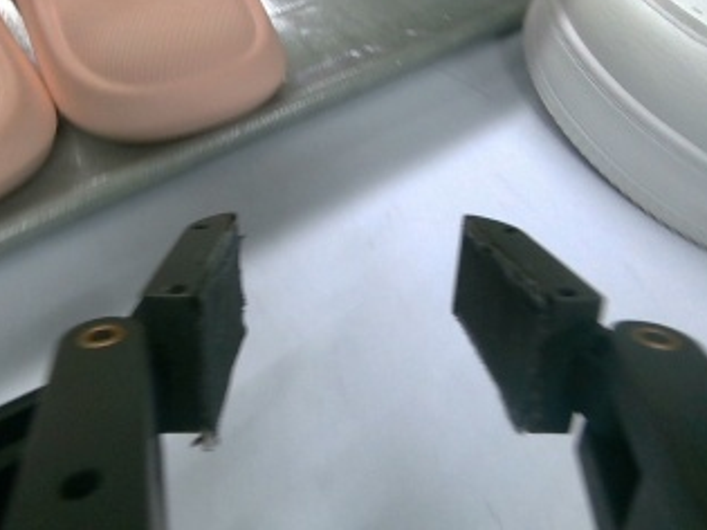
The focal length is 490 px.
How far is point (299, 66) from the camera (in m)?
0.212
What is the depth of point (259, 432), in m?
0.136
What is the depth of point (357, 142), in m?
0.195
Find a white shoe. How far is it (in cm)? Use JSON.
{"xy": [660, 64], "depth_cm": 16.5}
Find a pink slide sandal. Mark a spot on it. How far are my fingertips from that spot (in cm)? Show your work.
Where the fingertips would meet: at (362, 269), depth ≈ 11.2 cm
Pink slide sandal: at (162, 64), depth ≈ 16.4 cm
Forward = object depth - fingertip depth = 16.4 - 11.2 = 5.2 cm
Right of the fingertips ≈ -6.3 cm
Down from the fingertips ≈ -6.8 cm
Total distance = √(forward² + right² + down²) = √(5.2² + (-6.3)² + (-6.8)²) = 10.6 cm
